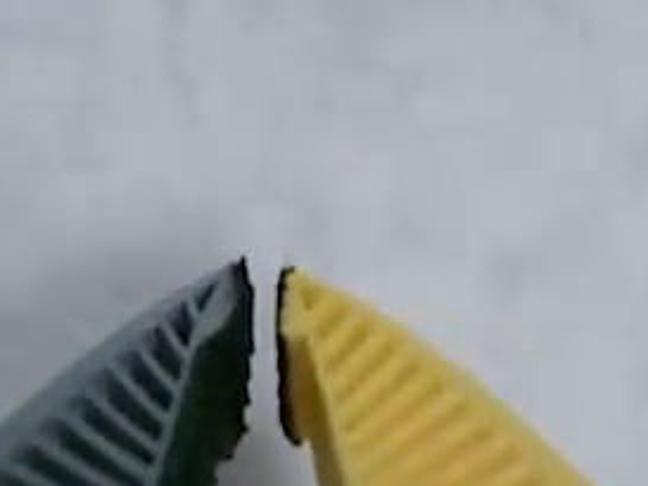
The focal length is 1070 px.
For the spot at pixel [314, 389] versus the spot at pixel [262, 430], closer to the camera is the spot at pixel [314, 389].
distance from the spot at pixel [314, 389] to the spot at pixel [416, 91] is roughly 48 millimetres
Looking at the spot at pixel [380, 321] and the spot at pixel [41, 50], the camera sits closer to the spot at pixel [380, 321].
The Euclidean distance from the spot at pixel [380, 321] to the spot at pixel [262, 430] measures 33 millimetres.
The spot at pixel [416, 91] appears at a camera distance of 143 millimetres.
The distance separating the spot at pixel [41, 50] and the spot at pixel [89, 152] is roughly 17 millimetres.
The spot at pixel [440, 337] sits 141 millimetres from the camera.
